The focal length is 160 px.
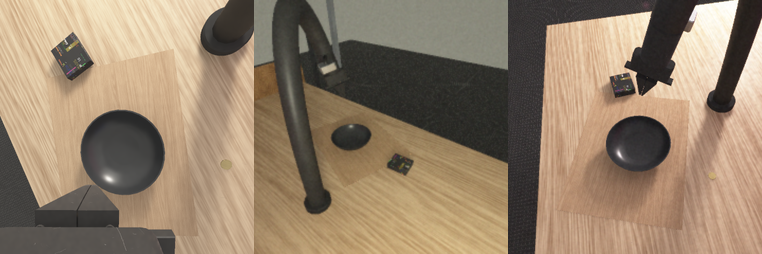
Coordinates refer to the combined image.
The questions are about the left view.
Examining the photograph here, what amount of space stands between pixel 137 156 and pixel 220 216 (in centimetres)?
21.7

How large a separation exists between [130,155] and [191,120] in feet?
0.514

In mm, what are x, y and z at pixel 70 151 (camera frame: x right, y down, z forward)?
(-151, 66, 416)

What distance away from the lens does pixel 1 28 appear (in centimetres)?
43.8

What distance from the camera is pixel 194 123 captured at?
0.370 metres

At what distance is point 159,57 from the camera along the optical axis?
376 millimetres

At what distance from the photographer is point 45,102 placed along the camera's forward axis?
423 millimetres

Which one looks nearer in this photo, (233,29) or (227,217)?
(233,29)

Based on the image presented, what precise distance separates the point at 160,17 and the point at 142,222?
0.484 m

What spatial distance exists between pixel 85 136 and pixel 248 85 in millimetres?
359

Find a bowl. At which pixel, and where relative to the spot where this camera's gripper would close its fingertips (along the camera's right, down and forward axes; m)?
[123,152], offset (0.023, 0.003, 0.241)

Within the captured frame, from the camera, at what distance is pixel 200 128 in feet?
1.208

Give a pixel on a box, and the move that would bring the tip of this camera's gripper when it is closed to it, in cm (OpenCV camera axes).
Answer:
(72, 56), offset (-10.1, -22.8, 23.1)

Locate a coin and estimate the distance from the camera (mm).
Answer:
(226, 164), 361 mm

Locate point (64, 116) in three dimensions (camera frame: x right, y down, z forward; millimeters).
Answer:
(-169, -29, 415)

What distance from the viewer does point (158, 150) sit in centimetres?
35.5

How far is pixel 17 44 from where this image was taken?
16.97 inches

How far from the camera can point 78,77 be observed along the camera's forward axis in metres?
0.406
